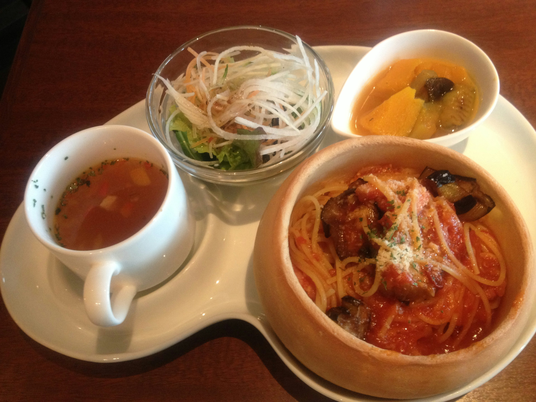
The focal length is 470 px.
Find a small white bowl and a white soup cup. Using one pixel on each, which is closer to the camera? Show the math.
Small white bowl: pixel (418, 50), depth ≈ 32.1 cm
White soup cup: pixel (127, 254), depth ≈ 22.1 cm
Comparison: 22.1 < 32.1
Answer: white soup cup
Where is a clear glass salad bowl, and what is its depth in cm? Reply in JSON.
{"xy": [219, 45], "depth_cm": 32.8}
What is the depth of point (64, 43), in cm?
37.9
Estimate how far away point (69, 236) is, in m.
0.255
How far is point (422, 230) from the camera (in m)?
0.222
